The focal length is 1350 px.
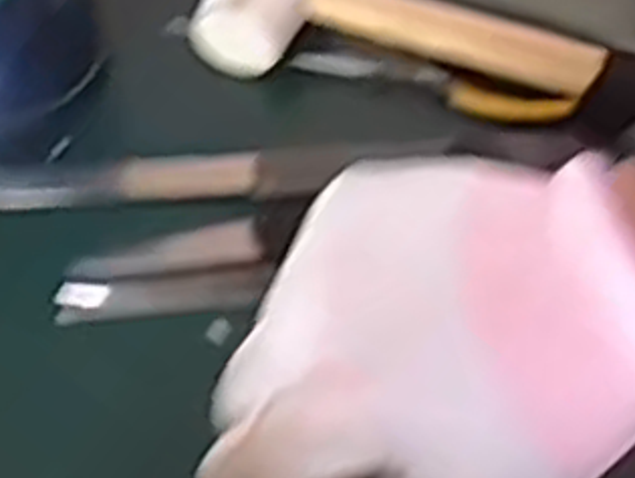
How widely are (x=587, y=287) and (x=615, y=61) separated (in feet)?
1.008

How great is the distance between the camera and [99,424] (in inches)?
26.88

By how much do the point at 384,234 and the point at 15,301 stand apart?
1.251 feet

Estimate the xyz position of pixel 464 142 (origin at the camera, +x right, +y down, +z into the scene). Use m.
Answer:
(0.065, -0.043, 0.593)

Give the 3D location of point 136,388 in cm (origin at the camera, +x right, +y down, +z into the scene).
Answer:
(-9.2, 7.6, 68.6)

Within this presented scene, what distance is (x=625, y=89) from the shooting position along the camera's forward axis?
59.8 centimetres

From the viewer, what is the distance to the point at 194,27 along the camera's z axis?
0.596 meters

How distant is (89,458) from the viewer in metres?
0.681

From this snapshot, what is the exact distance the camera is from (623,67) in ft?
1.965

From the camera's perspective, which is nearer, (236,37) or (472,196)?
(472,196)

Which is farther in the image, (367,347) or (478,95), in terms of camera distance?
(478,95)

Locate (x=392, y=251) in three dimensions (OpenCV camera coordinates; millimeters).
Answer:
(18, 3, 327)

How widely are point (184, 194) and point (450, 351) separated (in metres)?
0.271

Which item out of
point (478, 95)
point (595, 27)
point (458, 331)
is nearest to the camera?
point (458, 331)

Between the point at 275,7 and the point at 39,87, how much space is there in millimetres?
110

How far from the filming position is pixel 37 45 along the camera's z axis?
0.591m

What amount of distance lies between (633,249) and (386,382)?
65 millimetres

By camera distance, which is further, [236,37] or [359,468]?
[236,37]

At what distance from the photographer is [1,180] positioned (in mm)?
563

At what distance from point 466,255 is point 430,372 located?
31mm

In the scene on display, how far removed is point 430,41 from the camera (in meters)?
0.590

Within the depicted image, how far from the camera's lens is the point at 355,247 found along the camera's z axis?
13.01 inches

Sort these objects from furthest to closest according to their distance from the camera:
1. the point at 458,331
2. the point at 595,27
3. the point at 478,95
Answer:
the point at 595,27 > the point at 478,95 > the point at 458,331
